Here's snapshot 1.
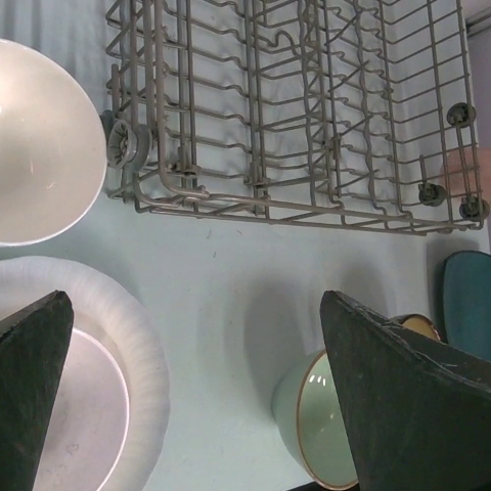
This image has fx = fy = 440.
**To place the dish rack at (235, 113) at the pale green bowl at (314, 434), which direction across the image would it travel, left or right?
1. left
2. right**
2

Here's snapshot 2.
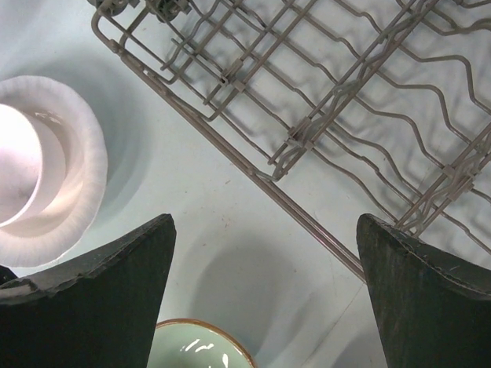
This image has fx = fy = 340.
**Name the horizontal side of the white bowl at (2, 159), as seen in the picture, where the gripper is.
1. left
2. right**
2

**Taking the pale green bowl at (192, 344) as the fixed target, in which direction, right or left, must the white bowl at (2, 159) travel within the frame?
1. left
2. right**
2

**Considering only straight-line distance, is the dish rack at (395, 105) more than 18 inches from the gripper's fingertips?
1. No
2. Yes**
1

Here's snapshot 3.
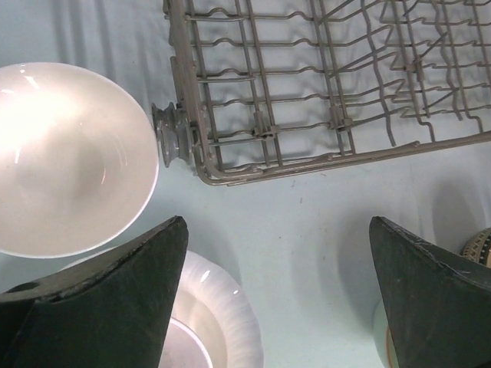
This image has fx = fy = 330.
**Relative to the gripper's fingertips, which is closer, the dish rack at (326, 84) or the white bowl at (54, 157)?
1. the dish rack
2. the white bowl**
2

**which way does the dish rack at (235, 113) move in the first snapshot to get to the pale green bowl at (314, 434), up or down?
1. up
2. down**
2

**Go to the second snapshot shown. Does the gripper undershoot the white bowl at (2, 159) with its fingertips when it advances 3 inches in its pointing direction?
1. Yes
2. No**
1

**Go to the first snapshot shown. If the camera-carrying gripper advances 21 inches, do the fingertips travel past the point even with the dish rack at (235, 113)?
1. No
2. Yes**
2

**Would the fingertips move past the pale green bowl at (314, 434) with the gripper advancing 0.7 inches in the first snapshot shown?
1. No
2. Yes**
1

